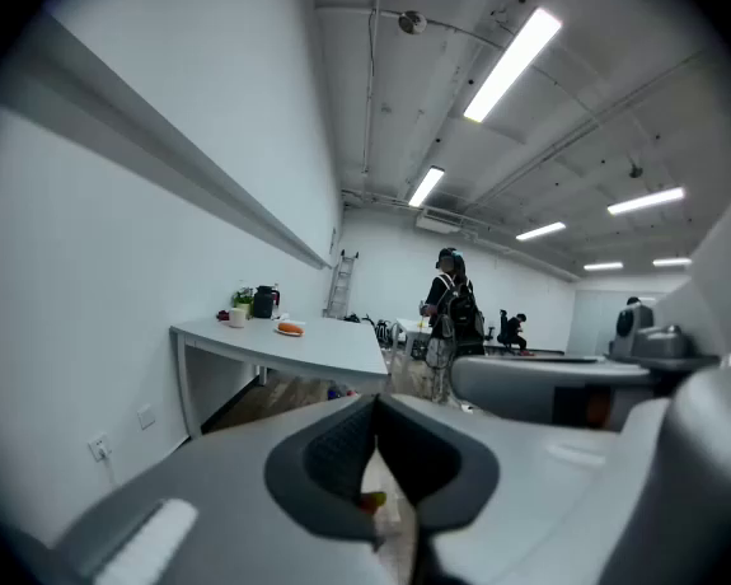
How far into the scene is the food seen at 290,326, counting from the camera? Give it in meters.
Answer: 0.98 m
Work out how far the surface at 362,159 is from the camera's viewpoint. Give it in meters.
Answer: 2.70 m
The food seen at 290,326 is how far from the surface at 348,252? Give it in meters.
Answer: 3.51 m
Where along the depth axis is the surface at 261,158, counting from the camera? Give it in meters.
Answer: 0.93 m
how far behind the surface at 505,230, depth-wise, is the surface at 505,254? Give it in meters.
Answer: 0.78 m
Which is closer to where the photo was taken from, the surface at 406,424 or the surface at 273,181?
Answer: the surface at 406,424
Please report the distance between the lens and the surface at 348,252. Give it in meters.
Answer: 4.32 m
